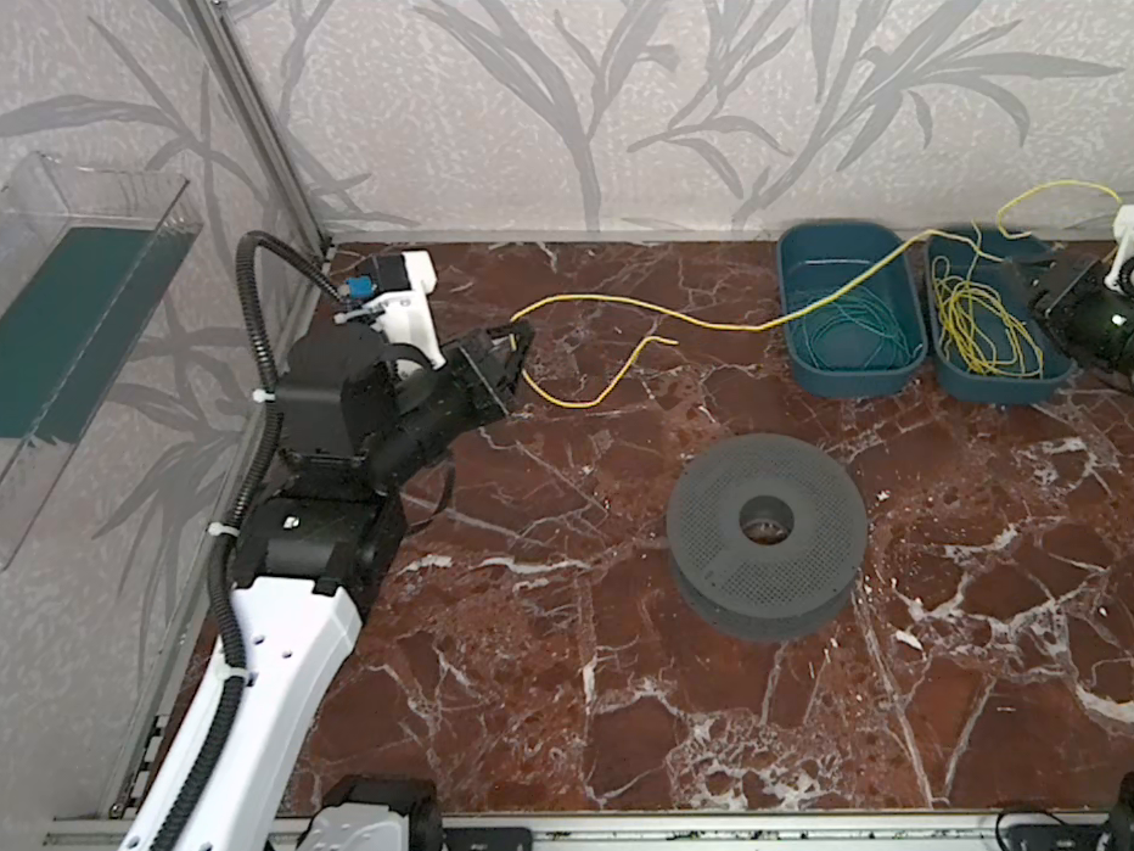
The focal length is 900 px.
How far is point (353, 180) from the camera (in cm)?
120.1
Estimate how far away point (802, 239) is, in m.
1.158
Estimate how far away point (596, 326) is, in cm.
114.3
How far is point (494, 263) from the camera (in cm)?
121.2
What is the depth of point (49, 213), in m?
0.787
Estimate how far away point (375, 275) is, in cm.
64.2
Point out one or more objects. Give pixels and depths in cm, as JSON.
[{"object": "dark grey foam spool", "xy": [782, 554], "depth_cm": 87.3}, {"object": "aluminium frame", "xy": [287, 169], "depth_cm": 115.7}]
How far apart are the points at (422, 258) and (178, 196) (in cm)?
25.7
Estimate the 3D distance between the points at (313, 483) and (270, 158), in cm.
70.5
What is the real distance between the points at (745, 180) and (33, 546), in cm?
86.3
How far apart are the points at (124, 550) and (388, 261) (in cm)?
49.3
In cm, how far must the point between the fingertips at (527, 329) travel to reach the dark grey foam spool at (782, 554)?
34.1
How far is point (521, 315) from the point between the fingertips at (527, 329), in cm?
1.3
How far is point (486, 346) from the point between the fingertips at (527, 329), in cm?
9.2
